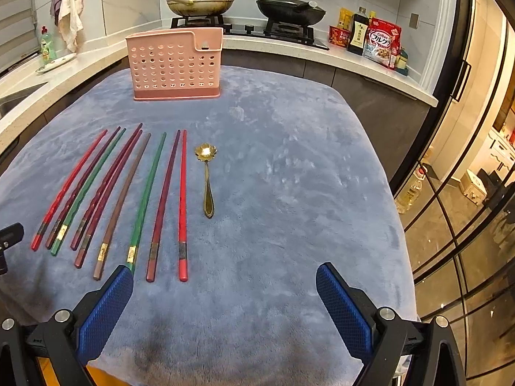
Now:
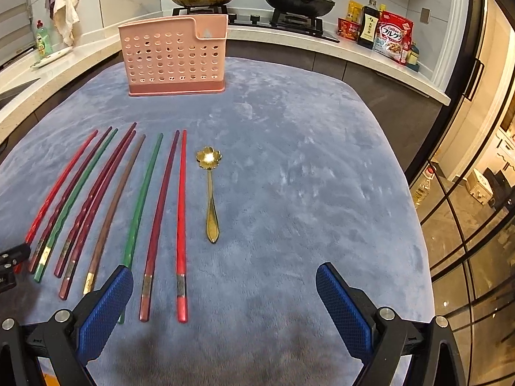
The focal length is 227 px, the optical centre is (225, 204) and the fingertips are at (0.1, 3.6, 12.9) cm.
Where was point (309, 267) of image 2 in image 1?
[290, 237]
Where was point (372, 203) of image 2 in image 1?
[349, 189]
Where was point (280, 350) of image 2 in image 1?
[267, 305]
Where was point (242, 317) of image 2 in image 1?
[233, 276]
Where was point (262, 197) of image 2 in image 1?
[250, 183]
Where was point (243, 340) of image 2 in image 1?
[234, 295]
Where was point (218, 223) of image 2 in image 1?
[214, 203]
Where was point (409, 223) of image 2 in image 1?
[385, 207]
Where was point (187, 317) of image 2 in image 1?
[187, 276]
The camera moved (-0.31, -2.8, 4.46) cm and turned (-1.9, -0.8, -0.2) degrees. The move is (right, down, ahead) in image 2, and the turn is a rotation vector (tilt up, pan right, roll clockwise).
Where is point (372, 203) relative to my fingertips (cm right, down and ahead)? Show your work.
Same point in image 1: (349, 189)
Lens distortion: too large to triangulate
Depth ≈ 23.6 cm
Right of the camera ≈ 18.0 cm
Down from the camera ≈ -0.1 cm
From the fingertips = (right, down, depth) − fingertips = (18.0, -0.1, 23.6) − (0.1, 3.6, 12.9) = (17.9, -3.7, 10.7) cm
Would closing now pinch that exact spot? no
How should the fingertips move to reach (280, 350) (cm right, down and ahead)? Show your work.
Same point in image 1: (267, 305)
Lens distortion: too large to triangulate
Depth ≈ 14.6 cm
Right of the camera ≈ 4.3 cm
Down from the camera ≈ 11.4 cm
From the fingertips = (right, down, depth) − fingertips = (4.3, 11.4, 14.6) − (0.1, 3.6, 12.9) = (4.2, 7.8, 1.7) cm
Would closing now pinch that exact spot? no
